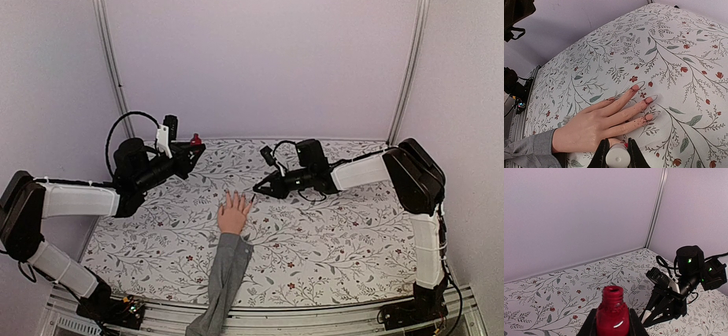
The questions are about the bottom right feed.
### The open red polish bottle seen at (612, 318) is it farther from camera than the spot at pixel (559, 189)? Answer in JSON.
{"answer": false}

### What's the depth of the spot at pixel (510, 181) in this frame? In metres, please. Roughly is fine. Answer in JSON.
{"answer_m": 0.25}

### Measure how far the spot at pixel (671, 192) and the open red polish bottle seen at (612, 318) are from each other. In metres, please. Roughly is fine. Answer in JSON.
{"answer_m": 0.87}

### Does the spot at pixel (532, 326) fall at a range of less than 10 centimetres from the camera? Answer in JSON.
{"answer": false}

